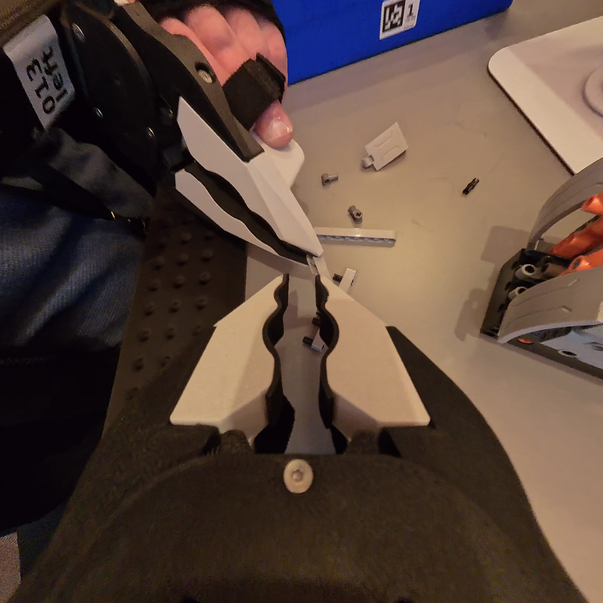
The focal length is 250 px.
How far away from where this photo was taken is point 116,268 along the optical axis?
220 millimetres

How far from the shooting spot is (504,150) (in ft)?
0.73

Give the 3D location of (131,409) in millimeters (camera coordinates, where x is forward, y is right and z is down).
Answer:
(65, -44, 28)

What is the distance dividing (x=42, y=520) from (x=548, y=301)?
472mm

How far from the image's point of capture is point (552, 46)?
0.25 metres

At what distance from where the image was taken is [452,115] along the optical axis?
247mm

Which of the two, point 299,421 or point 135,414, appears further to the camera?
point 299,421

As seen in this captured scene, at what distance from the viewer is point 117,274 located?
8.68 inches

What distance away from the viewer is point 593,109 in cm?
21.4

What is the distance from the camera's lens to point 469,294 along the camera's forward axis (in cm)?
18.4

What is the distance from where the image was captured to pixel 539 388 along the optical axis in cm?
15.6

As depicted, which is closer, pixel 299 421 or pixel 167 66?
pixel 167 66

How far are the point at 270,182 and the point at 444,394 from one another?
122mm

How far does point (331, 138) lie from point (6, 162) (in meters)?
0.25

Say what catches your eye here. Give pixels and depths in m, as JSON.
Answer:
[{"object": "grey panel", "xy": [386, 147], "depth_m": 0.230}, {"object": "blue bin", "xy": [342, 32], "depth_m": 0.274}, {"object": "long grey beam", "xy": [355, 236], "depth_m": 0.211}, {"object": "small beam", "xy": [314, 263], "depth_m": 0.168}, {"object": "black pin", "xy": [470, 186], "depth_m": 0.210}, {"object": "black studded mat", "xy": [182, 277], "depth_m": 0.213}]

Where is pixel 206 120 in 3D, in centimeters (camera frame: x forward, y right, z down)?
(12.0, -4.5, -8.5)

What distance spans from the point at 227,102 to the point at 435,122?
0.22 m

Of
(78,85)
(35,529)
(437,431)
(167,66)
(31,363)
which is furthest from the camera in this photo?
(35,529)
